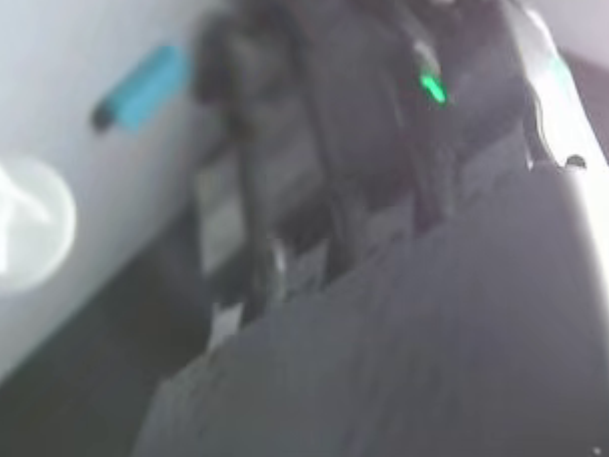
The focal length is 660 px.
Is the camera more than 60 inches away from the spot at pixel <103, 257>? no
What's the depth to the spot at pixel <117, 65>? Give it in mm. 390 millimetres
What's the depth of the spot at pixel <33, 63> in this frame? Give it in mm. 323 millimetres
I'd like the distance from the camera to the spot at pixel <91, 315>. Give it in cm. 75.0 centimetres
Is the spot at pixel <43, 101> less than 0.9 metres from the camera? yes
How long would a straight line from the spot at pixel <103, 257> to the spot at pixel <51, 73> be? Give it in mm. 331 millimetres
